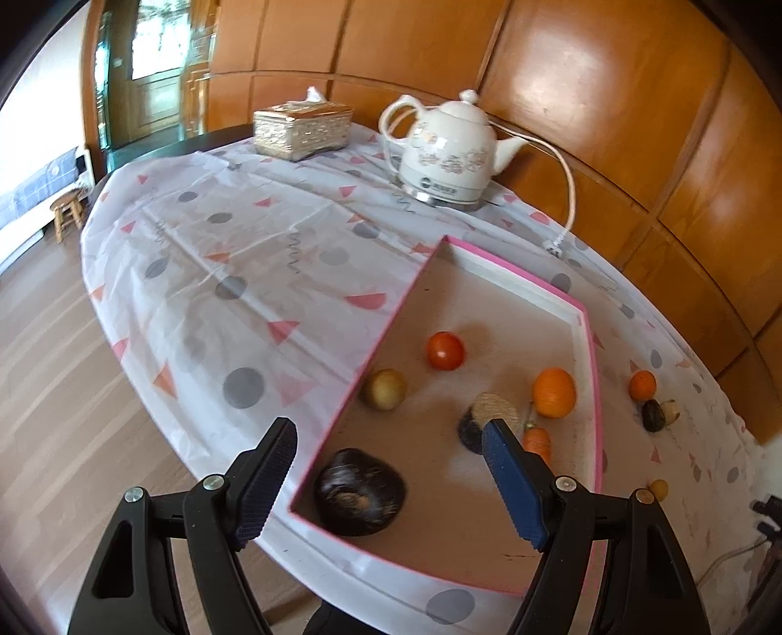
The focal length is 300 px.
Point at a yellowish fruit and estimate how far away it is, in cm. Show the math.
Position in the image: (384, 389)
Endpoints: (363, 389), (406, 389)
Size in the image = 406 - 363 = 43 px
Physical size ≈ 2.7 cm
Depth = focal length × physical size / size in the image = 300 × 2.7 / 43 = 18.8 cm
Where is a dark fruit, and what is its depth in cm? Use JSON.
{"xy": [359, 492], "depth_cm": 13.4}
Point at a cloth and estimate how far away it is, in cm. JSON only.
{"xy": [243, 279], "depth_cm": 24.8}
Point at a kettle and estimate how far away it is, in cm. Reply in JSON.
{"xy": [452, 155], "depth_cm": 36.9}
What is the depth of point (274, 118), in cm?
39.7
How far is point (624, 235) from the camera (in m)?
0.40
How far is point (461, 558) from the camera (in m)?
0.14
